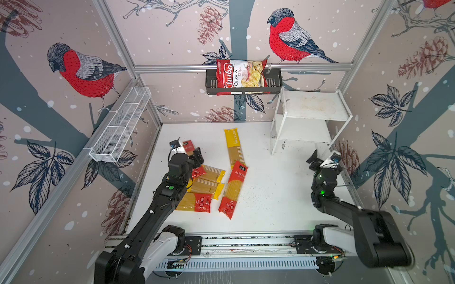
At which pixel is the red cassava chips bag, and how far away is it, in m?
(236, 76), 0.887 m
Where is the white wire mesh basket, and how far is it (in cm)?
(109, 145), 71.7 cm
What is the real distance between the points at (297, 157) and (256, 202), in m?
0.394
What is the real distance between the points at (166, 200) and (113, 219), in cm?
48.3
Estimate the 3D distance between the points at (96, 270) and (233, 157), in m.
0.735
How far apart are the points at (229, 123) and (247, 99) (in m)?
0.225
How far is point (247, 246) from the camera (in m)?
0.756
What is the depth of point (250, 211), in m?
0.844
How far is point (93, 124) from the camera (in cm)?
71.5
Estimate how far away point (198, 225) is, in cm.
82.3
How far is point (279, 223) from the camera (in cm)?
80.7
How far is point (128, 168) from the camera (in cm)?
93.4
